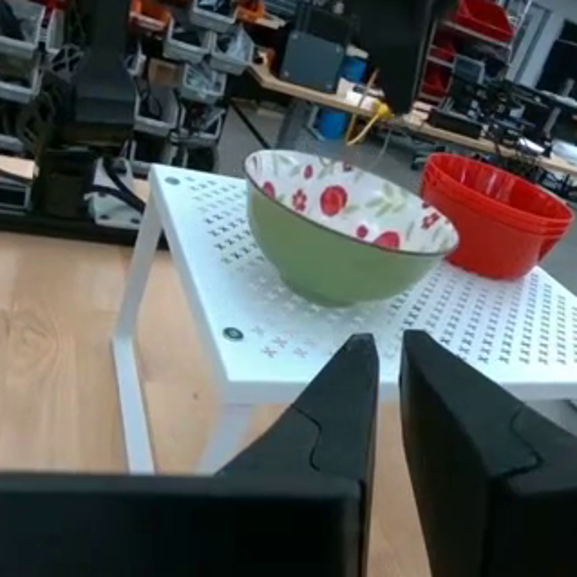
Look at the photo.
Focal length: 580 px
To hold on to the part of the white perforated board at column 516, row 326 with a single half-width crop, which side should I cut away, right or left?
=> Left.
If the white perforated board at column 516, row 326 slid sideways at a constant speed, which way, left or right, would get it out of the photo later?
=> Left.
